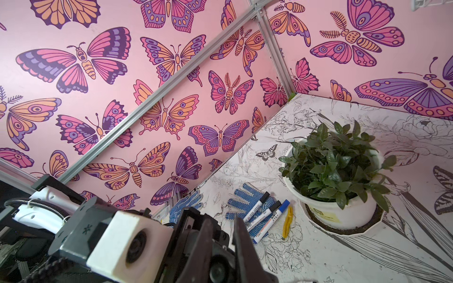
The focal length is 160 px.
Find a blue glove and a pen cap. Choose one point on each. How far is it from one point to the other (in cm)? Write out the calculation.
Blue glove: pixel (191, 201), depth ≈ 68.3 cm
Pen cap: pixel (265, 197), depth ≈ 48.0 cm
Gap across the image ≈ 27.5 cm
Depth gap = 68.3 - 48.0 = 20.3 cm
Distance = sqrt(gap across the image^2 + depth gap^2) = sqrt(27.5^2 + 20.3^2) = 34.2 cm
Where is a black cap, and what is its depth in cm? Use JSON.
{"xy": [276, 205], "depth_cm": 43.9}
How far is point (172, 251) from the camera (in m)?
0.157
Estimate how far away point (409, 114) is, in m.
0.411
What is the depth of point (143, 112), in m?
0.593
